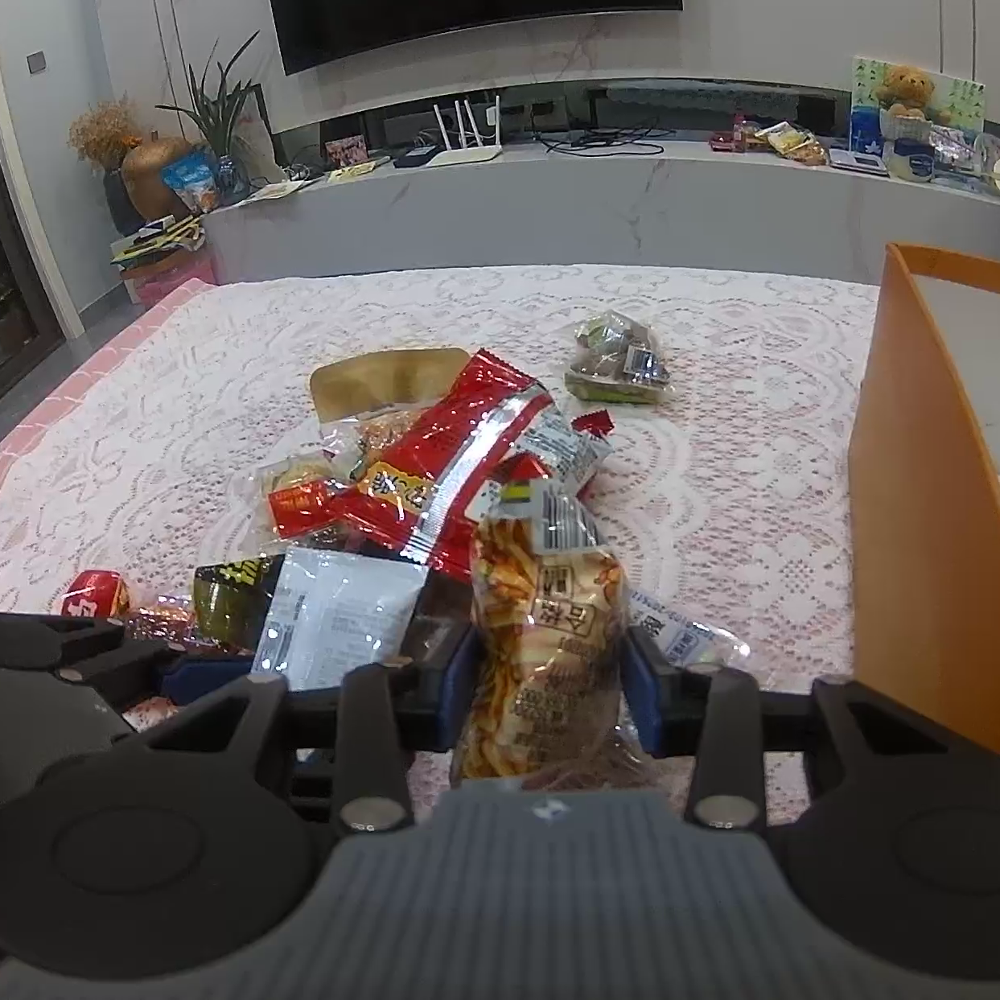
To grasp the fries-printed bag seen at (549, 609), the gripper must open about 3.1cm.
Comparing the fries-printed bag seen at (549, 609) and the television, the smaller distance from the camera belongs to the fries-printed bag.
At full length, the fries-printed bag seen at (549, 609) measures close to 6.7cm.
